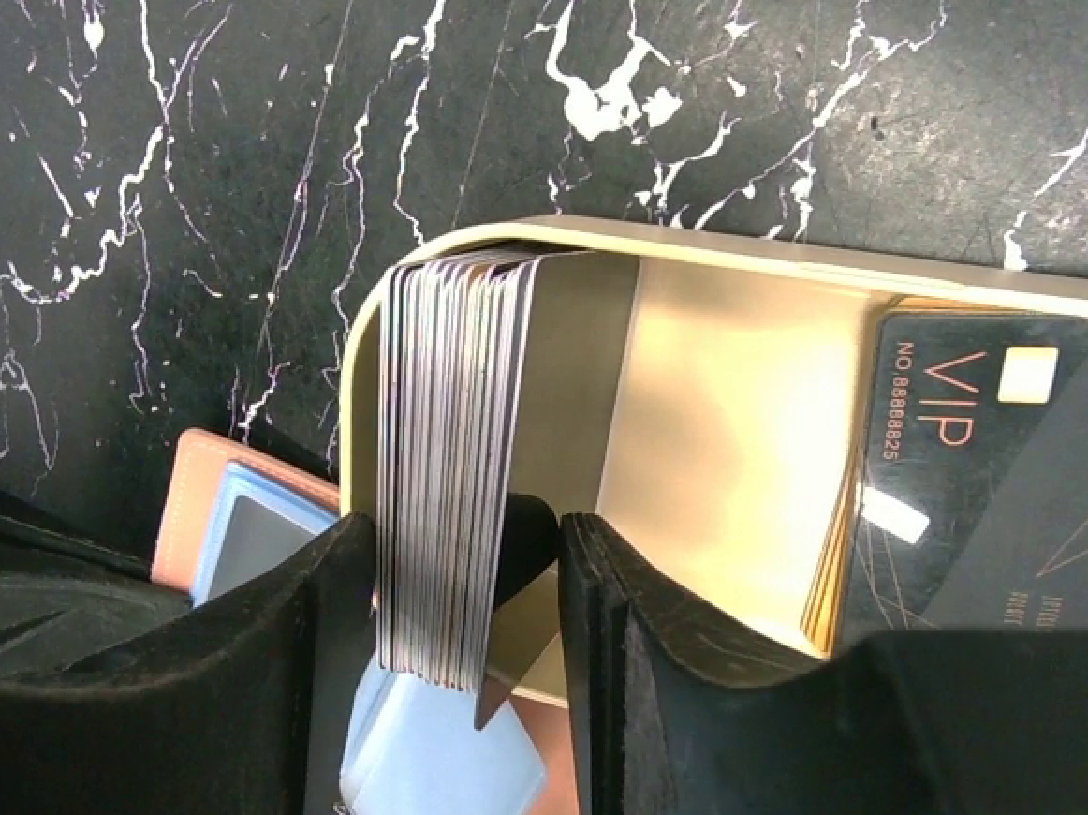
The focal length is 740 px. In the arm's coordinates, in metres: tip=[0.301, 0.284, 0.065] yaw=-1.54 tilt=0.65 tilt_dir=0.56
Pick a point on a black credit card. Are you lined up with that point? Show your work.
Black credit card: pixel (980, 501)
Going straight down, the gripper lands at: (465, 524)
Gap right in the image ~ 0.097 m
Gap up in the image ~ 0.008 m
Image right, in the arm's axes = (cos(yaw), sin(yaw)) = (cos(-1.54), sin(-1.54)) = (0.031, -1.000)
Image up, in the arm's axes = (-sin(yaw), cos(yaw)) = (1.000, 0.031)
Move = gap right * image right + gap up * image up = 0.097 * (0.031, -1.000) + 0.008 * (1.000, 0.031) = (0.011, -0.097) m
Target = tip + move = (0.301, 0.284) + (0.011, -0.097) = (0.312, 0.187) m
Distance to move = sqrt(0.011**2 + (-0.097)**2) = 0.098 m
Lined up (within 0.02 m)? 0.098 >= 0.02, so no
